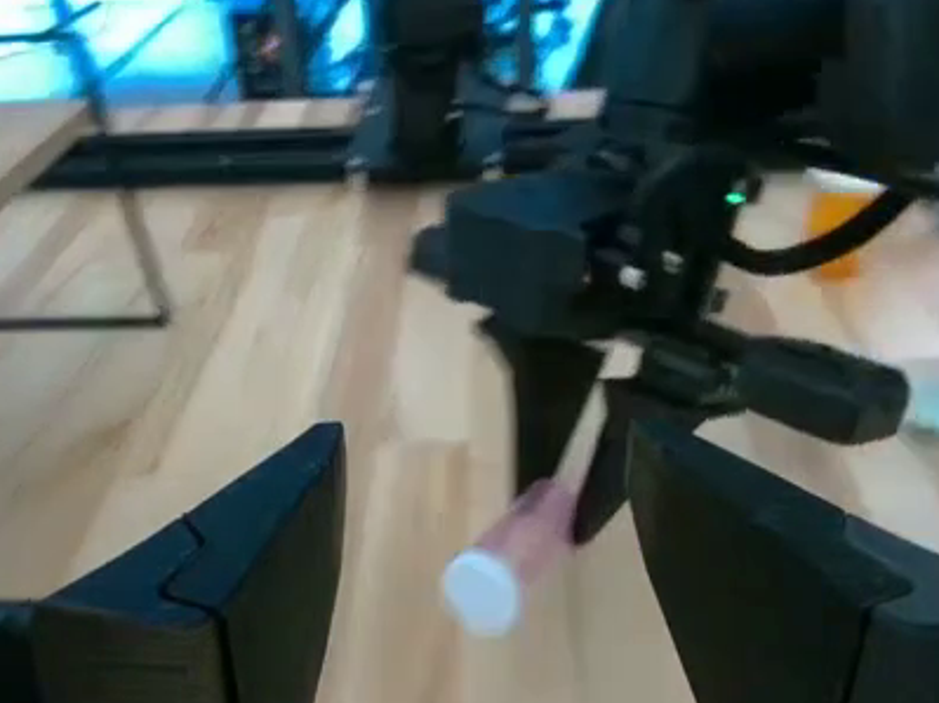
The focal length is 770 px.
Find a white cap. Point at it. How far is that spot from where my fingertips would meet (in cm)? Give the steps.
Where the fingertips would meet: at (485, 455), depth ≈ 11.0 cm
White cap: at (483, 593), depth ≈ 27.5 cm
Ahead = object depth − fingertip depth = 27.5 − 11.0 = 16.5 cm
Right of the fingertips ≈ 1.5 cm
Down from the fingertips ≈ 7.9 cm
Distance = √(ahead² + right² + down²) = √(16.5² + 1.5² + 7.9²) = 18.4 cm
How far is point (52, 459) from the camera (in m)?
0.393
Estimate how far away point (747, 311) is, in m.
0.456
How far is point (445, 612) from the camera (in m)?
0.308
